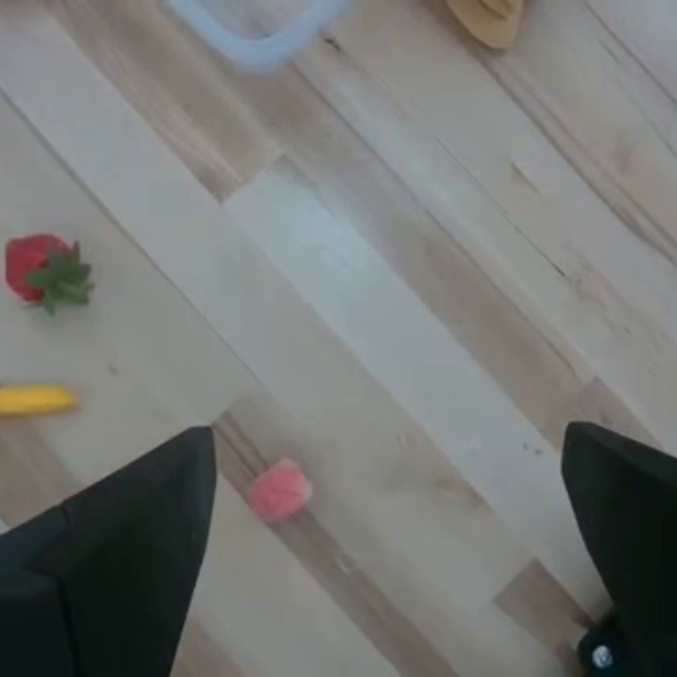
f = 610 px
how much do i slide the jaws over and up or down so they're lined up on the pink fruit left: 0.035 m, then down: 0.106 m
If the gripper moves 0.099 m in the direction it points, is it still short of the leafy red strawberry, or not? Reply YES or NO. YES
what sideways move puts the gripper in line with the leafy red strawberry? left: 0.138 m
